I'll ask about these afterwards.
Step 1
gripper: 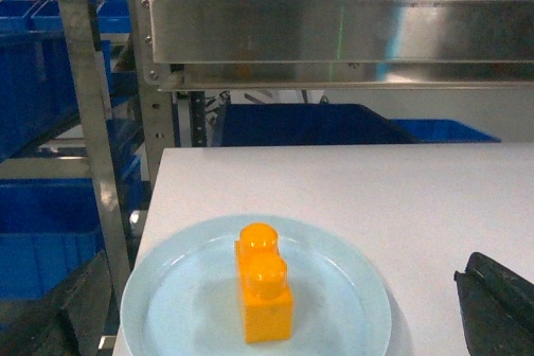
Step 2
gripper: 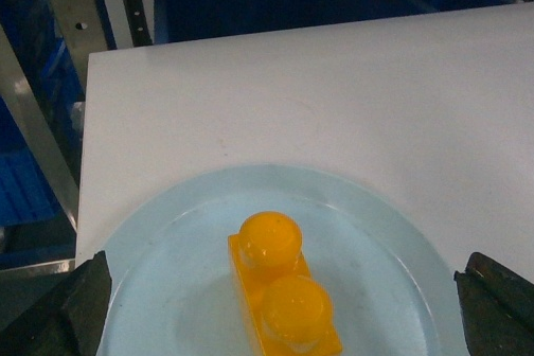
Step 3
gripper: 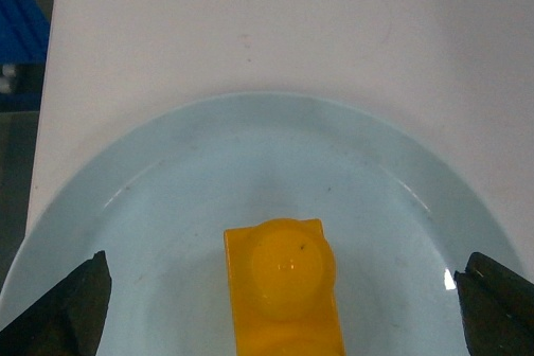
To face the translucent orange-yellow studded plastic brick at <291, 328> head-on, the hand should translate 0.4 cm to the right and 1.8 cm down.
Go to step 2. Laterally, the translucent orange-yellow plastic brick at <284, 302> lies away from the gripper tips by 0.6 cm to the right.
